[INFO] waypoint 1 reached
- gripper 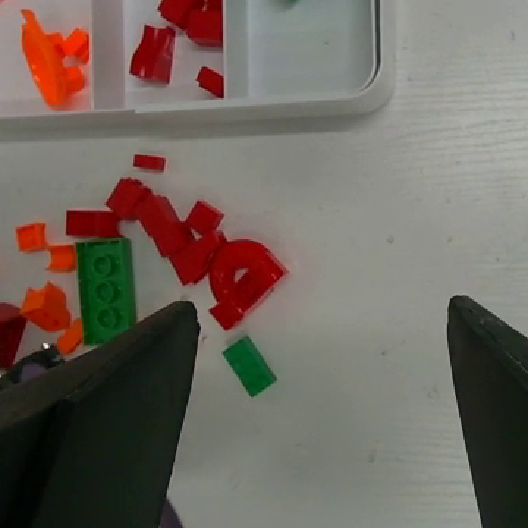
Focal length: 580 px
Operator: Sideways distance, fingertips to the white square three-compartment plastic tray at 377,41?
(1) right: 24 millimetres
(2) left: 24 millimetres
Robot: (1)
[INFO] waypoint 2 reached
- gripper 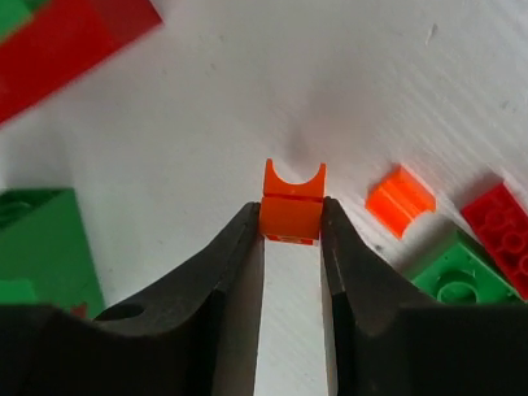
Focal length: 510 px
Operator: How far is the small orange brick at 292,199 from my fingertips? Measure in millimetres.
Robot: 13 millimetres
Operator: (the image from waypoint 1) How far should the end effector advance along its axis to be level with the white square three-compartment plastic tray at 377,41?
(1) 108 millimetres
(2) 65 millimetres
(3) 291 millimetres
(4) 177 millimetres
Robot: (4)
